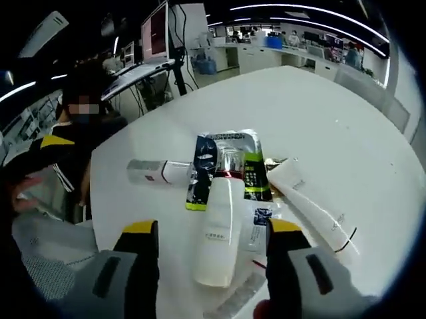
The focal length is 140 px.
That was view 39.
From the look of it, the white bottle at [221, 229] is 121 mm from the camera.
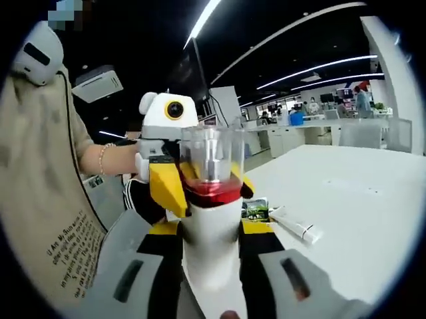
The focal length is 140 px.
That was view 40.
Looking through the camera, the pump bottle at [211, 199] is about 82 mm away.
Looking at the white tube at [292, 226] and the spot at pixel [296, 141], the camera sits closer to the white tube at [292, 226].
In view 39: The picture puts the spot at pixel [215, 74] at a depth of 2958 mm.
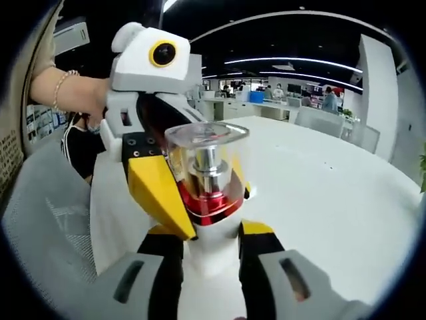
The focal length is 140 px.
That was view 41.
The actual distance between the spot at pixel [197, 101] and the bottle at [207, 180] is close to 4005 mm.
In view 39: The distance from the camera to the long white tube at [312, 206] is 142 mm.
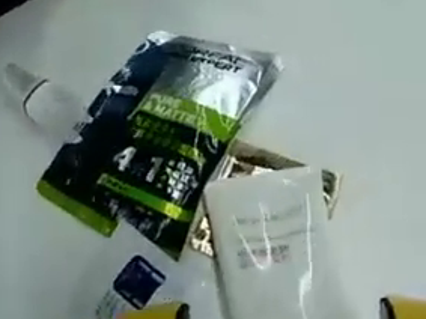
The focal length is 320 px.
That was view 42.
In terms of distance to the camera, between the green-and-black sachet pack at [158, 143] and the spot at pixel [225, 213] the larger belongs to the green-and-black sachet pack at [158, 143].
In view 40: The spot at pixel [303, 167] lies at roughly 622 mm from the camera.
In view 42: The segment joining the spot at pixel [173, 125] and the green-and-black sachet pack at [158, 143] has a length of 15 mm.
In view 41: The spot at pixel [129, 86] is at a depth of 102 mm.
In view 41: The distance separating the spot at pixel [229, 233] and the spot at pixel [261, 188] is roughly 211 mm.
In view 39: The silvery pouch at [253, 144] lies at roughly 238 mm from the camera.
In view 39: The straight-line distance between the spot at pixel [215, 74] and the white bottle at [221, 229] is 3555 mm.
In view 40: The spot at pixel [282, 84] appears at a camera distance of 4698 mm.
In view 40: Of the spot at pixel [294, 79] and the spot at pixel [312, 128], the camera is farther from the spot at pixel [294, 79].
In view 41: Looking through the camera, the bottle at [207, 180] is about 73 mm away.
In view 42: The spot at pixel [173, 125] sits 194 mm from the camera.
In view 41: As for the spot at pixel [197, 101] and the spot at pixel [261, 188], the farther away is the spot at pixel [197, 101].
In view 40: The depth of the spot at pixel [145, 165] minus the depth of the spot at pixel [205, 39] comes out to -1797 mm.
